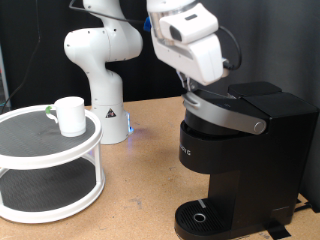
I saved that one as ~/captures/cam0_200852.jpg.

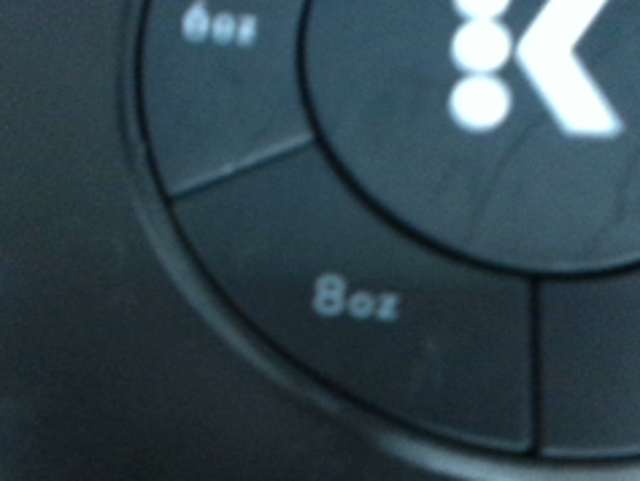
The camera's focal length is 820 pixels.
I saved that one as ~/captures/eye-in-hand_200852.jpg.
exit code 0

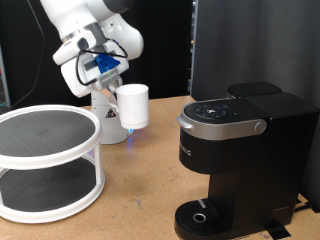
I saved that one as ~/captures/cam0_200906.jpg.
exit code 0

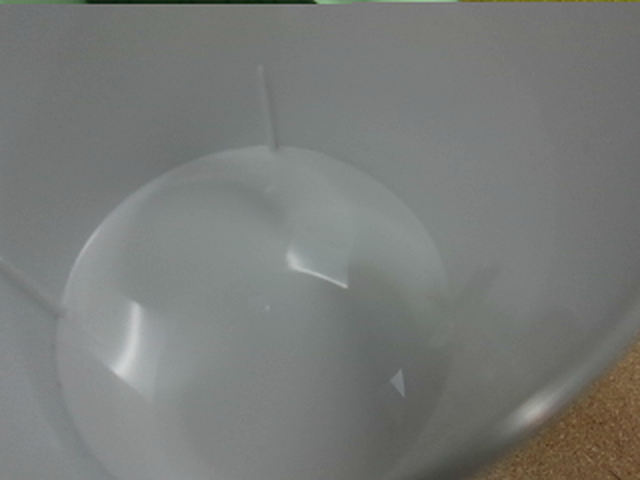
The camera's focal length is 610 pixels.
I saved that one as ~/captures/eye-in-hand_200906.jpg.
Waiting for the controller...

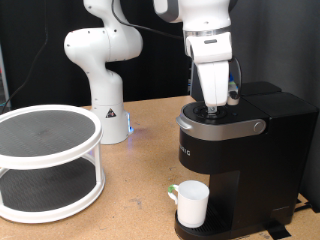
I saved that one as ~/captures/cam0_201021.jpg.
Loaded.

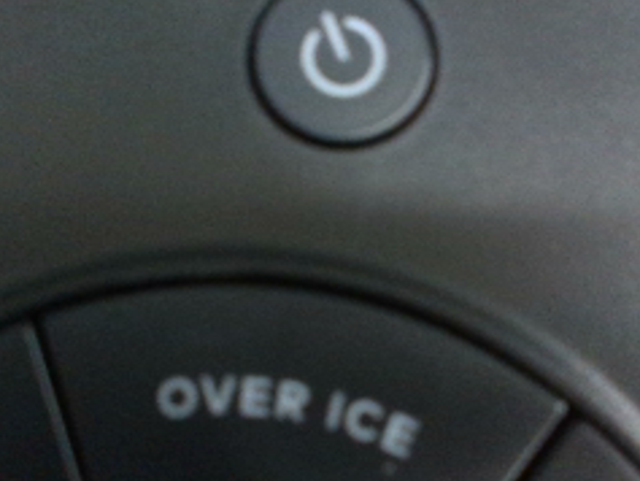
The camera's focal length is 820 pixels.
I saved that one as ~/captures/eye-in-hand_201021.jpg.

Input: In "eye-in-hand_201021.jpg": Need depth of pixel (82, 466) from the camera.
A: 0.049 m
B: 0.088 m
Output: A
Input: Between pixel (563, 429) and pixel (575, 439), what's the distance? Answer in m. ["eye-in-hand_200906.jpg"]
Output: 0.008 m
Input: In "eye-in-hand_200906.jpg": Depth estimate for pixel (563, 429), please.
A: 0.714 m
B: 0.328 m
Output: B
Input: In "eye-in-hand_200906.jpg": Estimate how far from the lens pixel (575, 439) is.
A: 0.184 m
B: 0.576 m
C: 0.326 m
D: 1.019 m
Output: C
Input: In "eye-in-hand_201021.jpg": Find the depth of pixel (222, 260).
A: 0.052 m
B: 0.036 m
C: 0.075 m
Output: A
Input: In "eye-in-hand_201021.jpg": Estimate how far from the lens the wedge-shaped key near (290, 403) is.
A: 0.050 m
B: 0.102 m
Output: A
